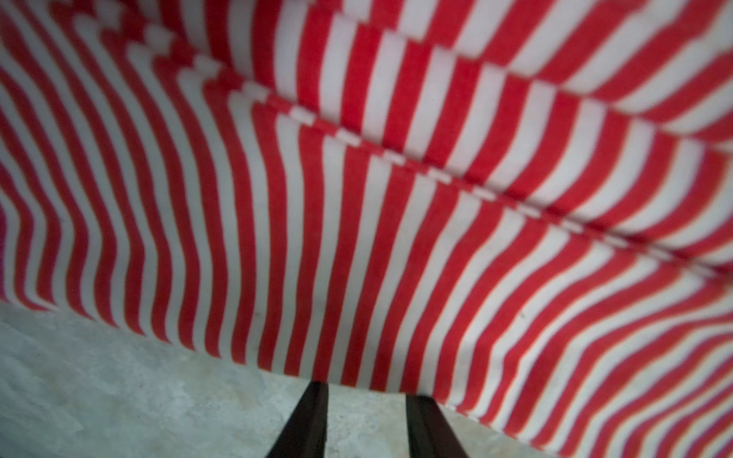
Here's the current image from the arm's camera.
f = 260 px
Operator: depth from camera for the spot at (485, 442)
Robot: 10.5 cm
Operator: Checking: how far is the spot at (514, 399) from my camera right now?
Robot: 8.0 cm
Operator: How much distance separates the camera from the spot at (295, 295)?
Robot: 8.1 cm
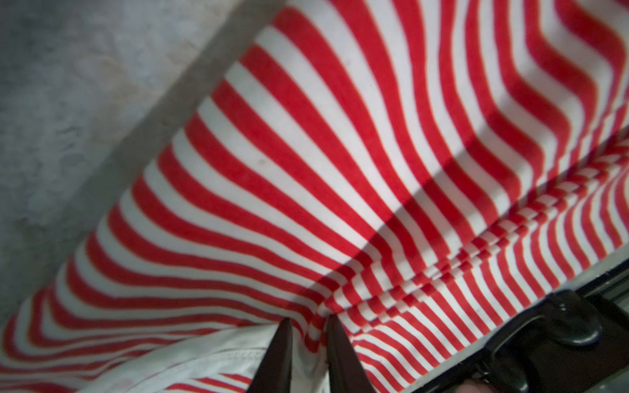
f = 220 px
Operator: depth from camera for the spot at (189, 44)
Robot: 5.3 cm
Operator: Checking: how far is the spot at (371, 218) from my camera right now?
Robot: 8.5 cm
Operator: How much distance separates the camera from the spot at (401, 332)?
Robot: 11.9 cm
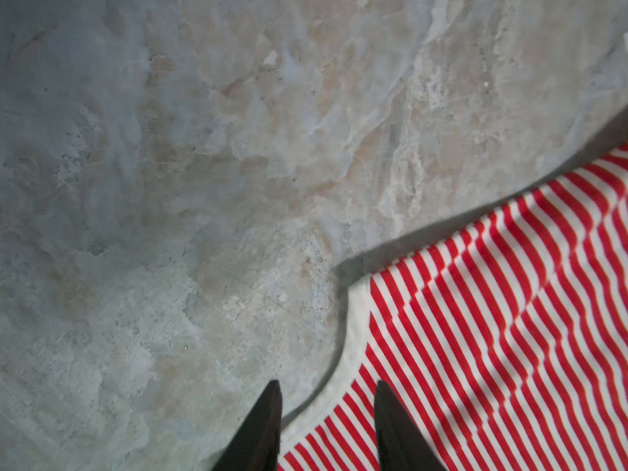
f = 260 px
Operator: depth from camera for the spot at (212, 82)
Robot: 14.3 cm
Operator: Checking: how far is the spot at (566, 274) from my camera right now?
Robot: 15.0 cm
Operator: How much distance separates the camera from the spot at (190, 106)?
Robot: 14.6 cm
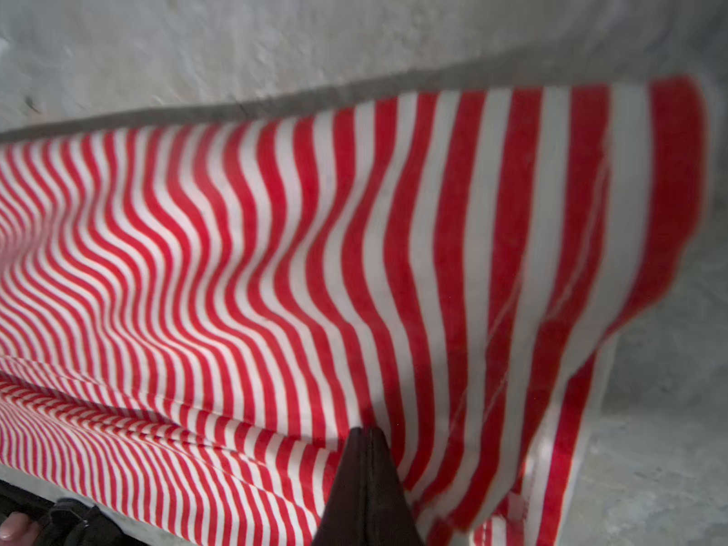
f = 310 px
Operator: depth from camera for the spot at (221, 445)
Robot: 13.0 cm
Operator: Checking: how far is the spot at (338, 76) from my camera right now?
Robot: 7.3 cm
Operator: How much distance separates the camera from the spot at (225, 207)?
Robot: 8.7 cm
